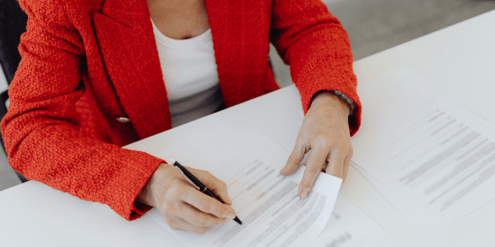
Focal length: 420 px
### depth of the black pen
56.5 cm from the camera.

### depth of the spot at pixel column 120, row 132
84.3 cm from the camera.

### depth of the spot at pixel column 494, row 49
81.8 cm from the camera.

### depth of the spot at pixel column 410, row 105
72.2 cm from the camera.

### depth of the spot at pixel column 475, row 134
66.4 cm from the camera.

### What is the Euclidean distance between the black pen at column 199, row 184 and the spot at pixel column 494, row 49?
approx 64.0 cm

